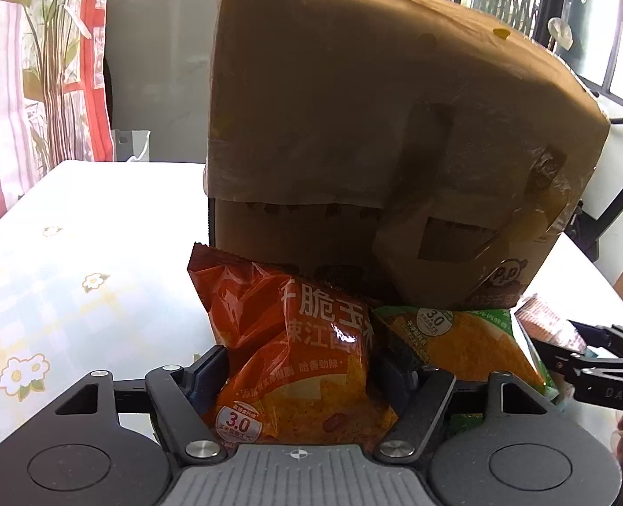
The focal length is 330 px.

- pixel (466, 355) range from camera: 5.6 inches
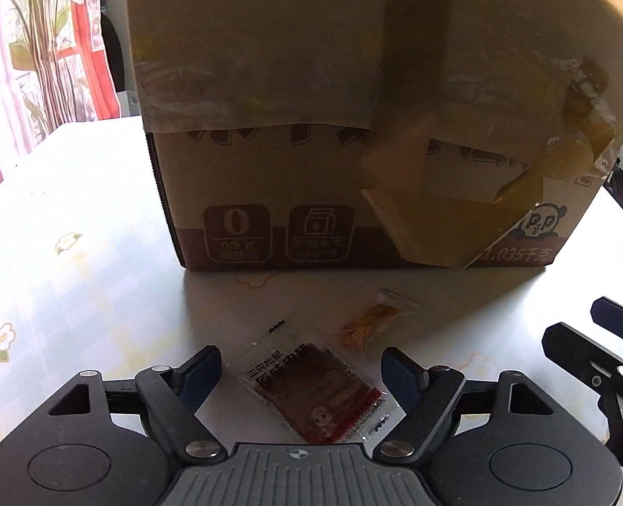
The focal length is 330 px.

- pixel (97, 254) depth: 8.0 inches
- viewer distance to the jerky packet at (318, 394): 5.9 inches
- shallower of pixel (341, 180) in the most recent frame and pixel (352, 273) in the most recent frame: pixel (341, 180) in the most recent frame
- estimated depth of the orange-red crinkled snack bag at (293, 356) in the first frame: 4.6 inches
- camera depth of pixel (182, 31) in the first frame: 40.6 inches
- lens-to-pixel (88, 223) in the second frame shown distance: 8.8 inches
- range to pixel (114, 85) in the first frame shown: 42.3 inches
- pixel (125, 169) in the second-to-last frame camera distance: 16.1 inches
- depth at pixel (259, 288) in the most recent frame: 7.6 inches
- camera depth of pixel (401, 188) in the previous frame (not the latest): 7.2 inches
